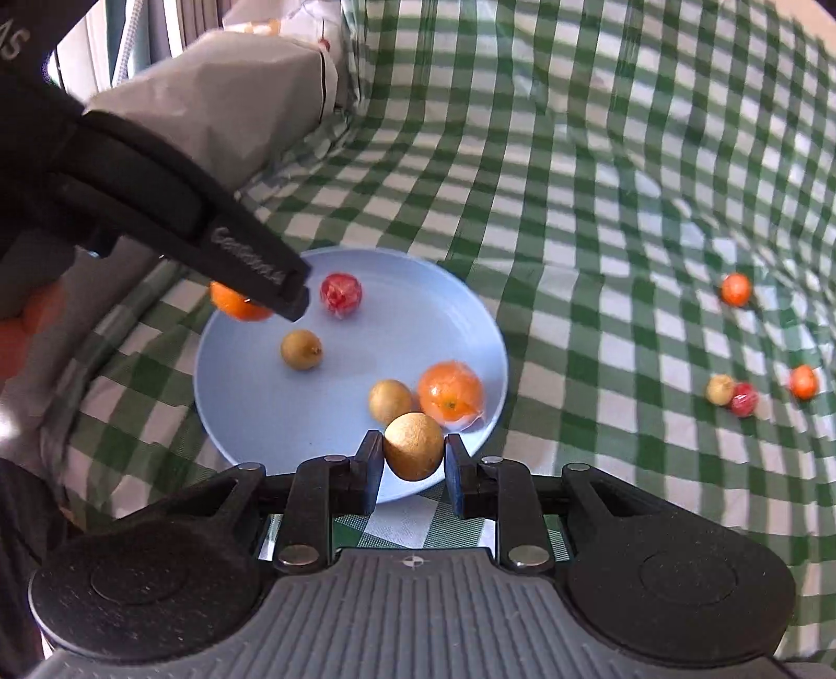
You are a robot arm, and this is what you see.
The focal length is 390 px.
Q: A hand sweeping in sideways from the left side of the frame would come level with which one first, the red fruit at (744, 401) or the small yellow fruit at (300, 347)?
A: The small yellow fruit
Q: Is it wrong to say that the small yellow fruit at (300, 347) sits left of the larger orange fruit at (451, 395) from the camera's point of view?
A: No
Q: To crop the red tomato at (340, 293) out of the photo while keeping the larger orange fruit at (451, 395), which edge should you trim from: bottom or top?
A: Top
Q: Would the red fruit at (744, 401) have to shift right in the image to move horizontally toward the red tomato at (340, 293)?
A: No
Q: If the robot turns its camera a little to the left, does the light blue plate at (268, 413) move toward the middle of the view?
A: Yes
